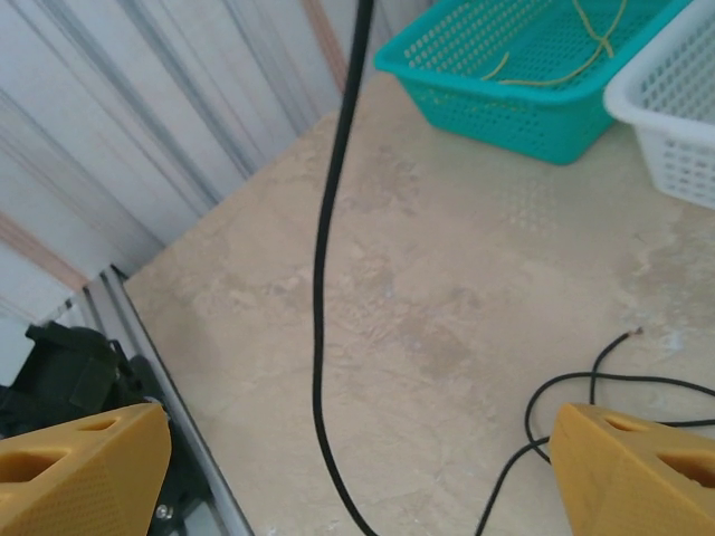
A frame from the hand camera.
Q1. How far back from the lens is pixel [222, 175]?
(A) 692 mm
(B) 1121 mm
(C) 264 mm
(D) 427 mm
A1. (A)

Q2. Looking at this photo, what's the depth of pixel [25, 409]?
(A) 287 mm
(B) 136 mm
(C) 606 mm
(D) 64 mm
A2. (A)

Q3. Estimate the distance from the camera to pixel [549, 274].
(A) 191 mm
(B) 367 mm
A3. (B)

